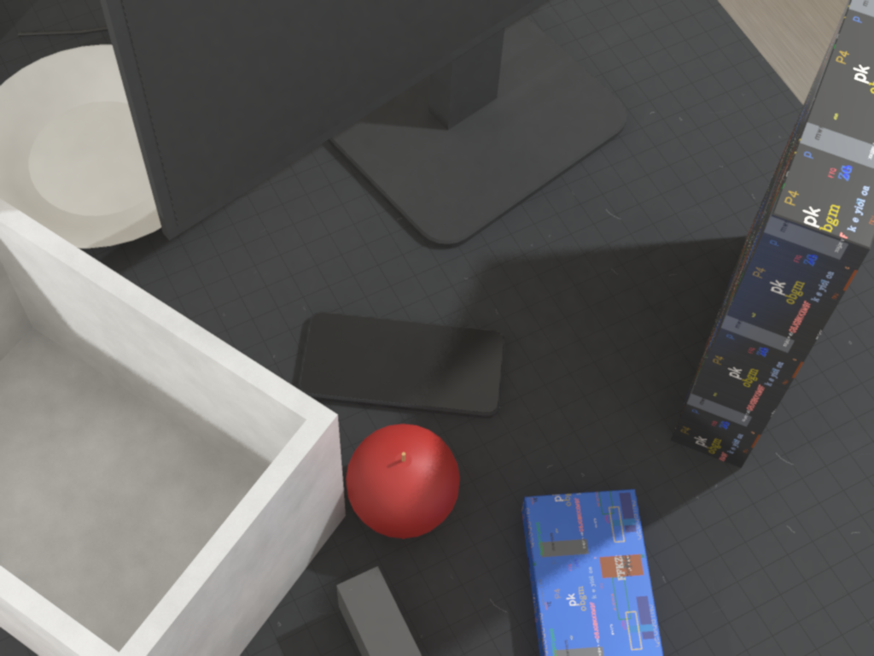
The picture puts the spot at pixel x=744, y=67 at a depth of 118 cm.
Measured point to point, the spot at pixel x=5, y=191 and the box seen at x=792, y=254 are 64 cm apart.
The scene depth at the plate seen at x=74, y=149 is 110 cm.
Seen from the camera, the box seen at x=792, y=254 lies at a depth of 75 cm.
